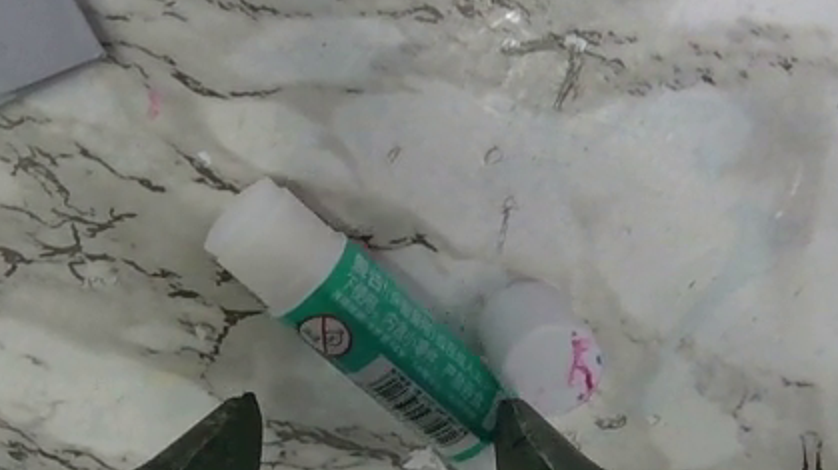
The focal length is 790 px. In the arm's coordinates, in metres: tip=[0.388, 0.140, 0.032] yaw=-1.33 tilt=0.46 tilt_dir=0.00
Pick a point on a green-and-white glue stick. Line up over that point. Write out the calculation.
Green-and-white glue stick: pixel (383, 339)
Going straight down, the gripper lands at: (375, 416)
Gap right in the picture ≈ 0.002 m
Gap up in the picture ≈ 0.017 m
Picture right, in the arm's axes = (cos(yaw), sin(yaw)) = (cos(-1.33), sin(-1.33)) = (0.238, -0.971)
Picture up, in the arm's axes = (-sin(yaw), cos(yaw)) = (0.971, 0.238)
Move = gap right * picture right + gap up * picture up = 0.002 * (0.238, -0.971) + 0.017 * (0.971, 0.238) = (0.017, 0.002) m
Target = tip + move = (0.388, 0.140) + (0.017, 0.002) = (0.405, 0.142) m
Length of the move = sqrt(0.017^2 + 0.002^2) = 0.017 m
Lined up before moving (within 0.02 m)? 0.017 < 0.02, so yes
